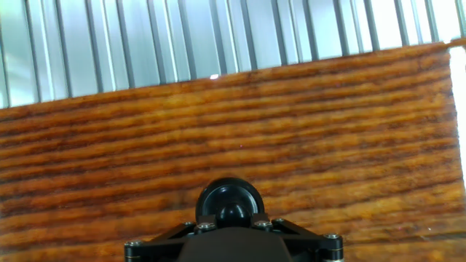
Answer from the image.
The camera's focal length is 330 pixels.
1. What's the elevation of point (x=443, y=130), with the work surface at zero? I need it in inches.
0.0 inches
